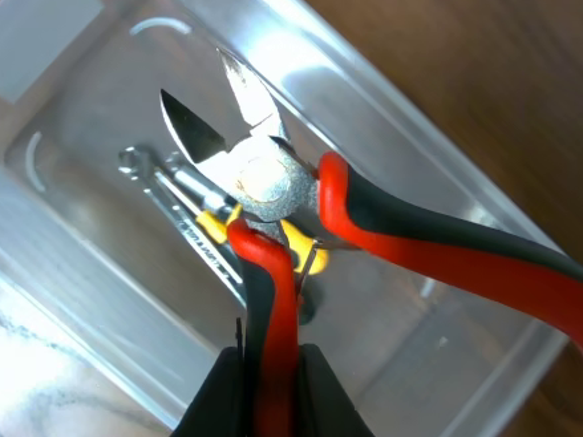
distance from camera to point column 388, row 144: 30.9 centimetres
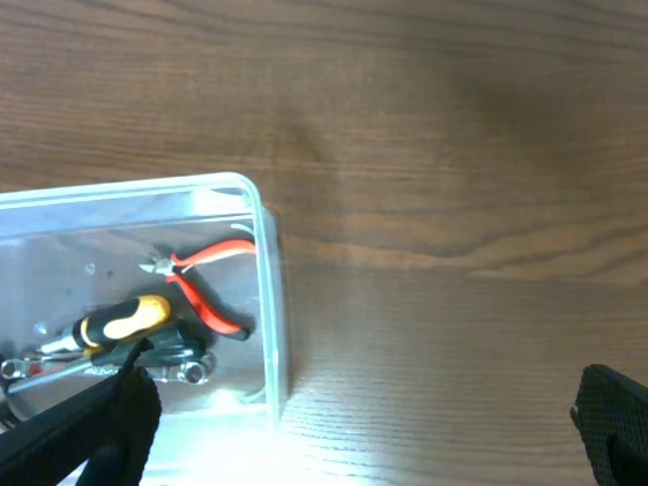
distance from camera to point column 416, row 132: 36.8 centimetres
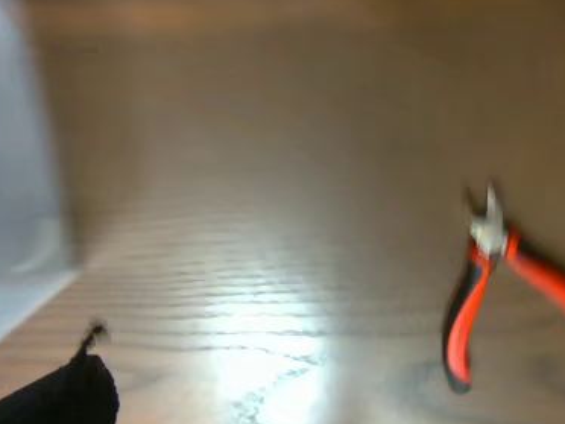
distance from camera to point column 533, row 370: 25.4 centimetres
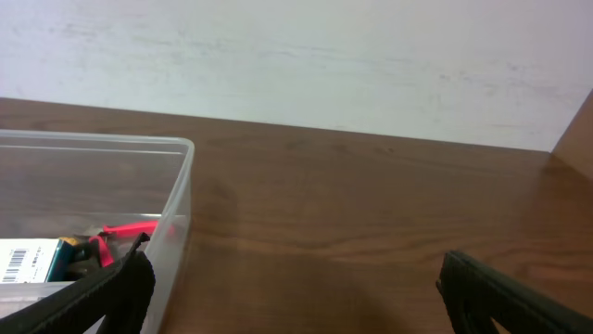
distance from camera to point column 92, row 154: 31.6 centimetres
